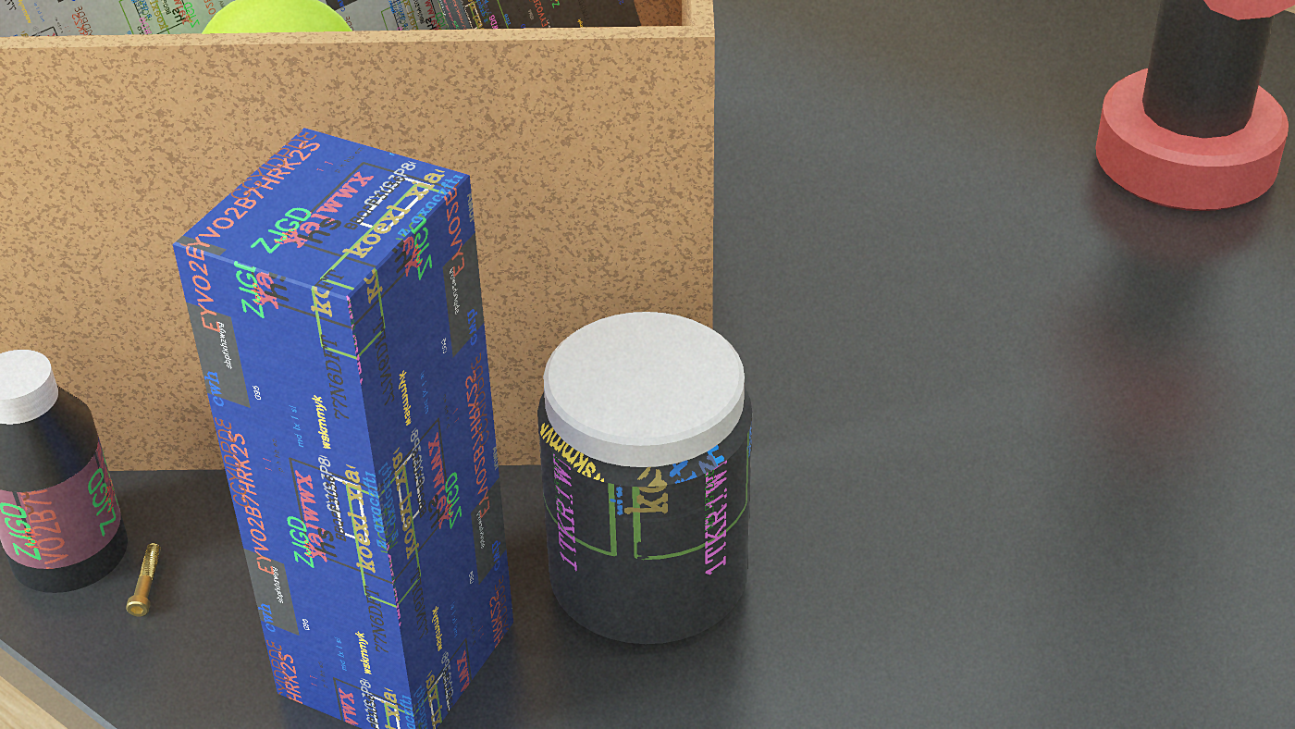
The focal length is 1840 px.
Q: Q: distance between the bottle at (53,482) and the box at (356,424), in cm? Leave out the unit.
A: 20.2
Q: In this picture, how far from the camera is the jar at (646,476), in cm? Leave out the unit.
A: 68.3
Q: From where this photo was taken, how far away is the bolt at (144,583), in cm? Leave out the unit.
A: 76.9
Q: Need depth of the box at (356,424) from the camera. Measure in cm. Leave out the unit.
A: 59.8
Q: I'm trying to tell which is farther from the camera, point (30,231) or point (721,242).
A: point (721,242)
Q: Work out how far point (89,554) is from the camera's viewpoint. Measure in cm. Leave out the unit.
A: 77.0
